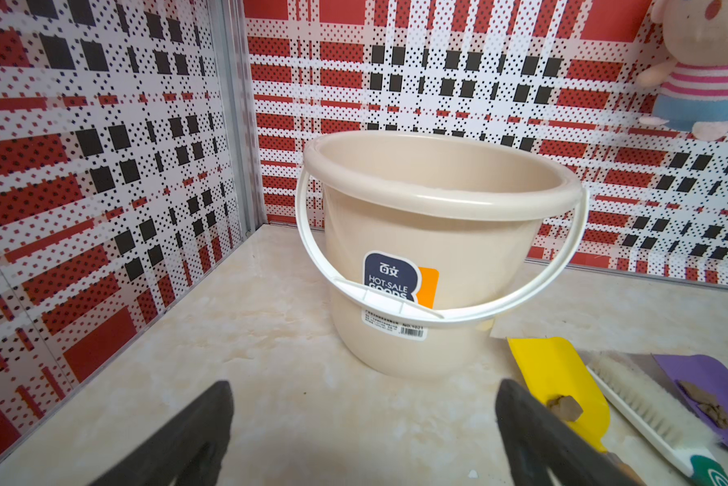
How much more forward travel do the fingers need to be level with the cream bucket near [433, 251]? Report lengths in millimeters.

85 mm

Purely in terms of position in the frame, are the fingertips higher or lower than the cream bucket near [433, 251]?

lower

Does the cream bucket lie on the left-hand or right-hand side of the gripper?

right

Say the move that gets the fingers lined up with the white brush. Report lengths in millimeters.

246 mm right / 139 mm down

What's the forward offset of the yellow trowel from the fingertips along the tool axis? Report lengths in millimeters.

115 mm

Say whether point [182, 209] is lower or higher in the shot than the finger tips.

higher

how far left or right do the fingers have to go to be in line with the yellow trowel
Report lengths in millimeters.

189 mm right

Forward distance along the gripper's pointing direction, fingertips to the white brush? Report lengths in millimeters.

89 mm

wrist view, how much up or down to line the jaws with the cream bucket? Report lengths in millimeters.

5 mm up

